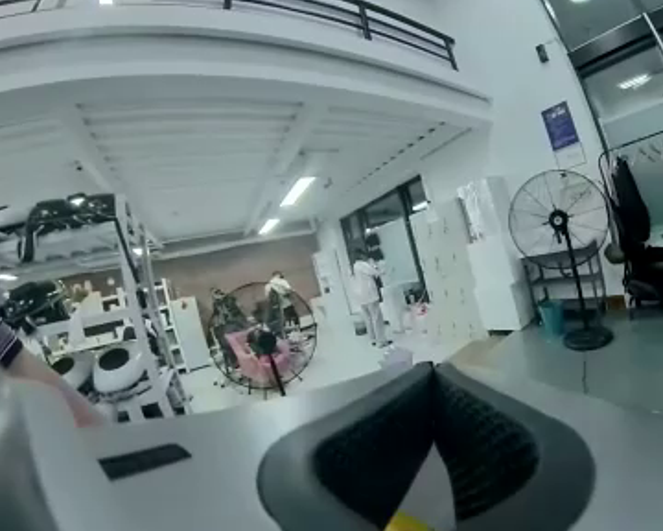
Tell me: pixel x=547, y=115 or pixel x=592, y=190, which is nearer the camera?
A) pixel x=547, y=115
B) pixel x=592, y=190
B
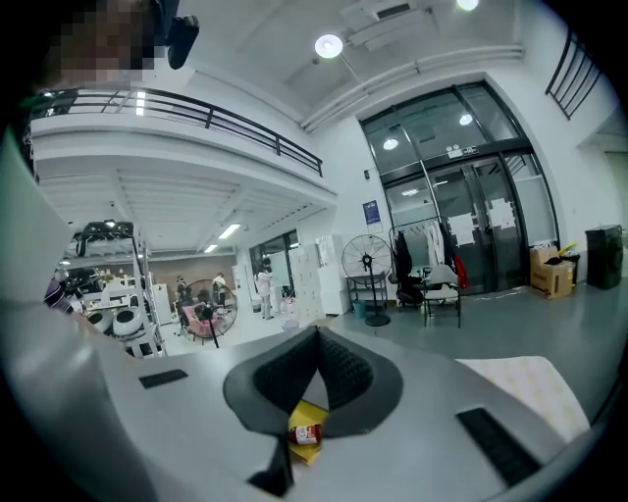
Tell me: pixel x=291, y=157 or pixel x=253, y=223, which is nearer the camera?
A) pixel x=291, y=157
B) pixel x=253, y=223
A
